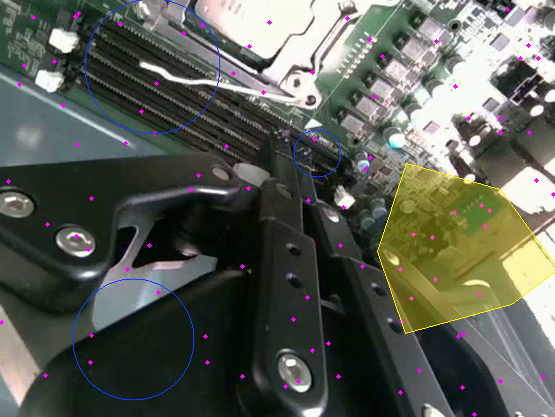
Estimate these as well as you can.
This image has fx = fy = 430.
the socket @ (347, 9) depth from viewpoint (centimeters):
18
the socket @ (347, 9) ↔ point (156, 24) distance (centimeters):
8
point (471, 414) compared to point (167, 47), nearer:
point (471, 414)
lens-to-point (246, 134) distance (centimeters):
21
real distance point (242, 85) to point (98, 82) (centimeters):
7
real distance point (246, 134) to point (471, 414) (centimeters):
15
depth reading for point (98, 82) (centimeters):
19
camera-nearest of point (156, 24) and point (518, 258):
point (156, 24)
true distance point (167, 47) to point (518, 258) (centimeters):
19
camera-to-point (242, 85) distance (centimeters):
20
